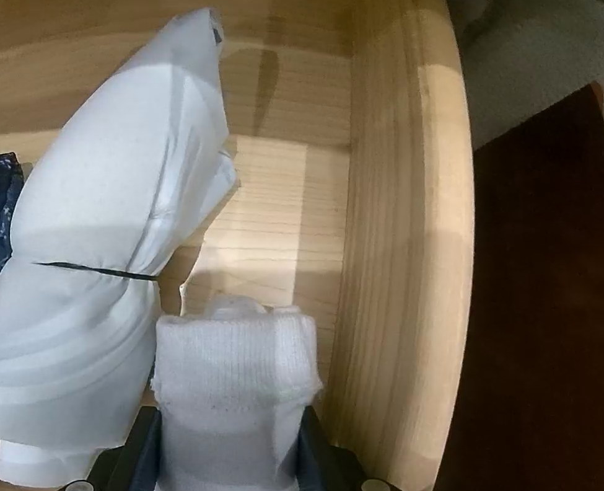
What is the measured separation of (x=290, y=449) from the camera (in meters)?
0.091

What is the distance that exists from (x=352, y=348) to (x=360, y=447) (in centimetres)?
3.6

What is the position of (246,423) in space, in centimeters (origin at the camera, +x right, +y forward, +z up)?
(-1.3, 8.8, -4.5)

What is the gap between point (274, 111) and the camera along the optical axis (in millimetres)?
163

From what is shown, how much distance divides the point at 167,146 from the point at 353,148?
0.278 ft

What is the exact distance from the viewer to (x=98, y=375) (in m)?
0.094

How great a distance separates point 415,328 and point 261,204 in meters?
0.086

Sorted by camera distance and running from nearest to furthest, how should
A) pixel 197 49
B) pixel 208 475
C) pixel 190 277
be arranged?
pixel 208 475 → pixel 197 49 → pixel 190 277

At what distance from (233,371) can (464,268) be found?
0.065m

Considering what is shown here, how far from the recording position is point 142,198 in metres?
0.103

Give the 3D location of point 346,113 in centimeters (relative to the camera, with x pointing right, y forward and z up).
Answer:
(2.2, 17.1, 6.2)

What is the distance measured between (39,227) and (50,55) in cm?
11.7

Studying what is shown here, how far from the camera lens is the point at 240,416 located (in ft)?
0.291

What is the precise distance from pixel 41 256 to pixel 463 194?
0.396 ft

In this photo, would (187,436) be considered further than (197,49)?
No

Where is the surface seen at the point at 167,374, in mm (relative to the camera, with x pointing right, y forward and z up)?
(-35, 91, -34)

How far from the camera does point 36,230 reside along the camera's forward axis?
3.81 inches

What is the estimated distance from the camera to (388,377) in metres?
0.101

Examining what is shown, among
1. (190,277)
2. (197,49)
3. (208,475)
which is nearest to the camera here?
(208,475)

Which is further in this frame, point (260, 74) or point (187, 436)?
point (260, 74)

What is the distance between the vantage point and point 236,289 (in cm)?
14.8

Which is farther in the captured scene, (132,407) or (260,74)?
(260,74)

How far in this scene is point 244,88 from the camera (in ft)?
0.533
